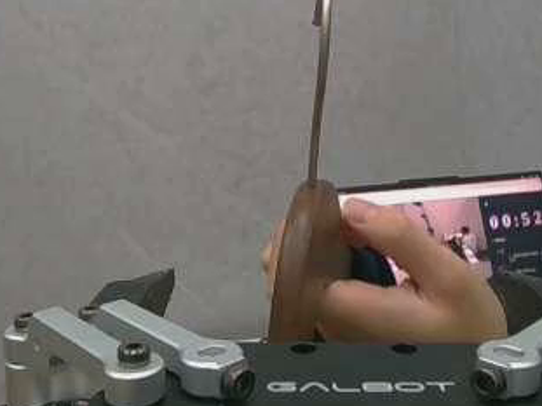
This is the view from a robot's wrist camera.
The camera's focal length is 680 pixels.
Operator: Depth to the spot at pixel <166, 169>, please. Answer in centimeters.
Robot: 108.9 centimeters
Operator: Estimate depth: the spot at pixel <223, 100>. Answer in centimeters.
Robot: 107.8 centimeters
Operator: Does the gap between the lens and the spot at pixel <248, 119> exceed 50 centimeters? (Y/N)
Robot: Y
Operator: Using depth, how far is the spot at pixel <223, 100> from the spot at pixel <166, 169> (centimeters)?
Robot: 14.2 centimeters
